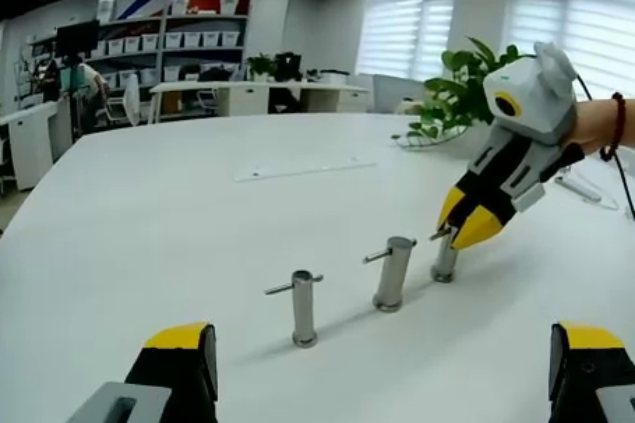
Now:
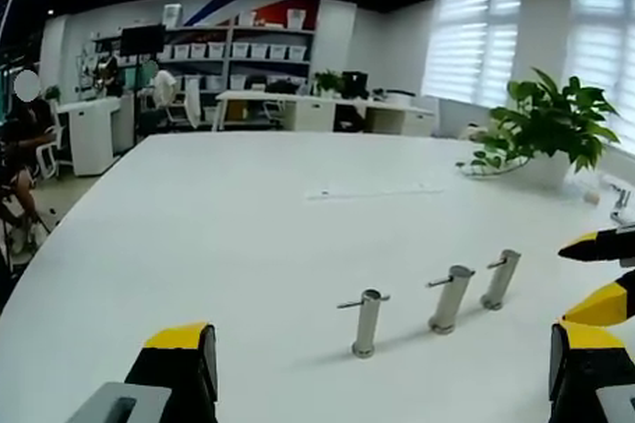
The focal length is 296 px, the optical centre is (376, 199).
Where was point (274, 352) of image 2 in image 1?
hidden
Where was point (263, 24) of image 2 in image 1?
[196, 12]
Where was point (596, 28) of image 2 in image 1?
[536, 2]
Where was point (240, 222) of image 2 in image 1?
[170, 214]
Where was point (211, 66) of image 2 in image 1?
[145, 59]
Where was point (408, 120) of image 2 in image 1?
[342, 99]
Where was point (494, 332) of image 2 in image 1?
[443, 307]
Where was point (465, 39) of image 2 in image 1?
[400, 16]
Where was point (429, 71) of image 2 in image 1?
[363, 50]
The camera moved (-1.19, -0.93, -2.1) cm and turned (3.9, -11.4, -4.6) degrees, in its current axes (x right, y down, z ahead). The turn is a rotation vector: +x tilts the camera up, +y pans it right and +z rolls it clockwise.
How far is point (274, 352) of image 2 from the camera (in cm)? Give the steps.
In image 1: hidden, so can't triangulate
Depth ≈ 20.1 cm
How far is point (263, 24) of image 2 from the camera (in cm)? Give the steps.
In image 1: (196, 12)
Lens distortion: too large to triangulate
Depth ≈ 429.6 cm
